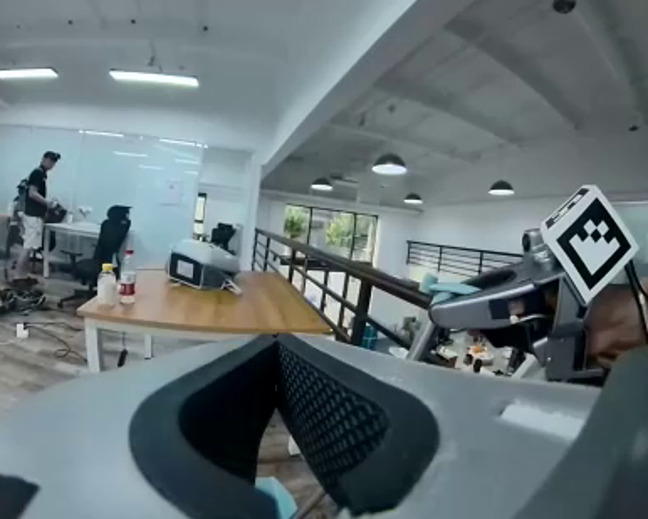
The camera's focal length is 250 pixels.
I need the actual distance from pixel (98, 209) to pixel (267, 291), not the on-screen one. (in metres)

roughly 3.911 metres

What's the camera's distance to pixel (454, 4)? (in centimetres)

roughly 70.8 centimetres

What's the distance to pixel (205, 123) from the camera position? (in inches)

roughly 143.7 inches

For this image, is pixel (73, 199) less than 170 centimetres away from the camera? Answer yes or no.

no

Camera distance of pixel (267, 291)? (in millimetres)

roughly 1488 millimetres

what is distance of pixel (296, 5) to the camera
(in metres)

roughly 2.062 metres

